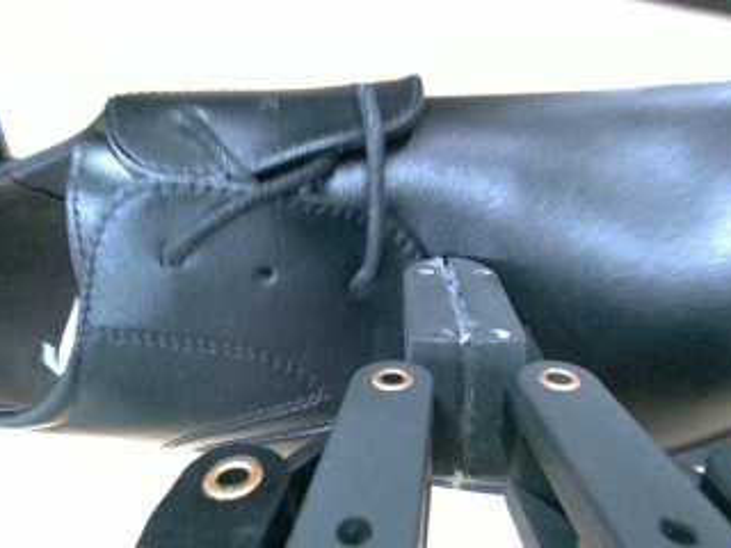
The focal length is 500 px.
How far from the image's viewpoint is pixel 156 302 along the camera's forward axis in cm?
10.7

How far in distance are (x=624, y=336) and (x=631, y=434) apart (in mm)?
39

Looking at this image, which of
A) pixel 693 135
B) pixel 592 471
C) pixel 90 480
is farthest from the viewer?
pixel 90 480

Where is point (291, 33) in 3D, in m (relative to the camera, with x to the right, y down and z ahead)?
(-0.038, -0.125, 0.260)

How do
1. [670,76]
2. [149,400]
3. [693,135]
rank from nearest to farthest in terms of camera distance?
[693,135], [149,400], [670,76]

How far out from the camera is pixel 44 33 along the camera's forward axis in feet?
1.237

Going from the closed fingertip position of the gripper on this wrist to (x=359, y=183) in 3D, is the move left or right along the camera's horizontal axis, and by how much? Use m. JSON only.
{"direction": "left", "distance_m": 0.019}

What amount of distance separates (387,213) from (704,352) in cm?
6.7

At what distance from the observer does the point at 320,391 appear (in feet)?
0.387

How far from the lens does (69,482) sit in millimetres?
215

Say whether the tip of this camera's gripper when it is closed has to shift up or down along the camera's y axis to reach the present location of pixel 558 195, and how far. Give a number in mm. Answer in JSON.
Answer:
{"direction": "up", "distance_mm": 22}

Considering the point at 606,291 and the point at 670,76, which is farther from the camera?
the point at 670,76

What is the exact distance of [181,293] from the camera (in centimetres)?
10.7

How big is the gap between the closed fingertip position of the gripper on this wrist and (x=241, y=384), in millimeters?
50

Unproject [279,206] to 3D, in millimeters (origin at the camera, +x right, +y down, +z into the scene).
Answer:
(-17, -13, 100)

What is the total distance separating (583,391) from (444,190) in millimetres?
49

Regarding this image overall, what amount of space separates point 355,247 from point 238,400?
1.86 inches

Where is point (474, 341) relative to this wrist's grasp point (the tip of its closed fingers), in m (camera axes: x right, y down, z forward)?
(-0.001, 0.004, -0.034)

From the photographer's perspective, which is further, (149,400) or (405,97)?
(149,400)

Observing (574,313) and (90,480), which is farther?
(90,480)

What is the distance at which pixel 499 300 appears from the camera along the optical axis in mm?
86

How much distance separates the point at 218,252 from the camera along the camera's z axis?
0.103 meters

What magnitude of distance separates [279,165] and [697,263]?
0.080 meters

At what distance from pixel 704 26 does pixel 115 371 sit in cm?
21.3

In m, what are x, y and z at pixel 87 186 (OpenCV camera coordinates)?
(-0.053, -0.017, 0.100)

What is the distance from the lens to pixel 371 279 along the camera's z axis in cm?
10.7

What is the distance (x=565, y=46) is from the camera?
0.613 ft
